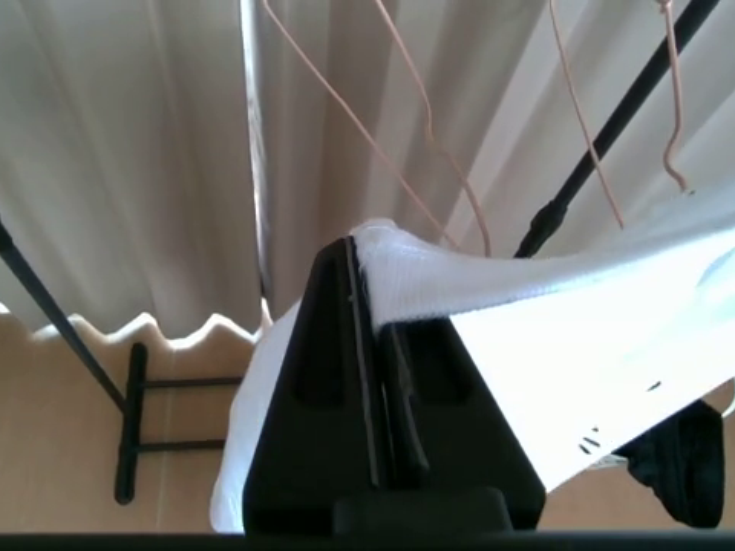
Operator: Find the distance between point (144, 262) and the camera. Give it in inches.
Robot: 42.3 in
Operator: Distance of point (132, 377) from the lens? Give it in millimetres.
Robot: 1289 mm
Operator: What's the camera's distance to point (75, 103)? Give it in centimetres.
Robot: 74.3 cm
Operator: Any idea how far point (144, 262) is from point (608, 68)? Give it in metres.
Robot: 0.964 m
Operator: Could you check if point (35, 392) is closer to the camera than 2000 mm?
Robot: yes
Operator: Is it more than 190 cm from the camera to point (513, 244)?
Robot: no
